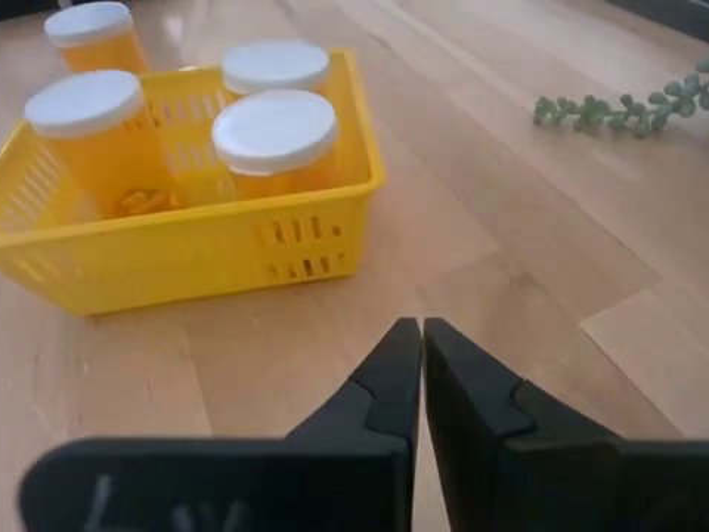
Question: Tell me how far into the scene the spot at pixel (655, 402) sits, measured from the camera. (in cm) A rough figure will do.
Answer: 16

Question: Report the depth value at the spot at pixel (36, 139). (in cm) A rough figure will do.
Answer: 22

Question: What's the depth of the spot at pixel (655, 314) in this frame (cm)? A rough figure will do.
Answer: 19

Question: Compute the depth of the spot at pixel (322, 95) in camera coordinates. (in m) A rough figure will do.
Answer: 0.21

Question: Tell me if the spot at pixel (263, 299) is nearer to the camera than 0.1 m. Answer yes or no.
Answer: no

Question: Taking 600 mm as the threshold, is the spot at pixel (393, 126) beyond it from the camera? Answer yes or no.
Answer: no

